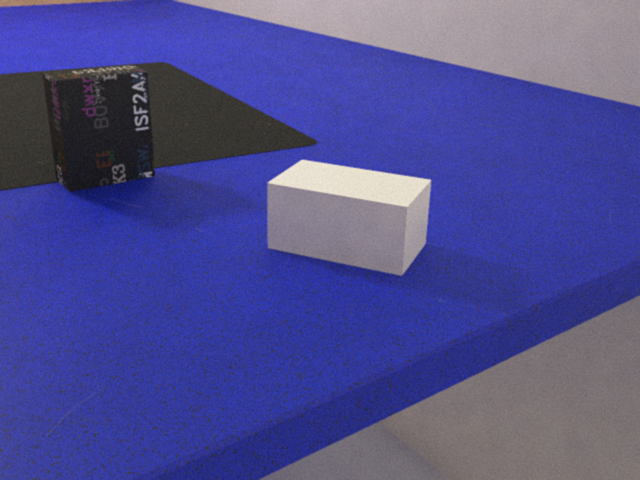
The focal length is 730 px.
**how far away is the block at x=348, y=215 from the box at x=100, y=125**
approx. 9 inches

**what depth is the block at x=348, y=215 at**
approx. 17 inches

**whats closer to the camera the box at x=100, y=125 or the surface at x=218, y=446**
the surface at x=218, y=446

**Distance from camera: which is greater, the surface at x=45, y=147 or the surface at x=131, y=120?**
the surface at x=45, y=147

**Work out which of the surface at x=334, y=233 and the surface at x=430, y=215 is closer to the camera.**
the surface at x=334, y=233

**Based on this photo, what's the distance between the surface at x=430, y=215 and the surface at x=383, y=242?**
approx. 4 inches

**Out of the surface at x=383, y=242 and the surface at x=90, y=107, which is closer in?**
the surface at x=383, y=242

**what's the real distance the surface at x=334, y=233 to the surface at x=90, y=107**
approx. 8 inches

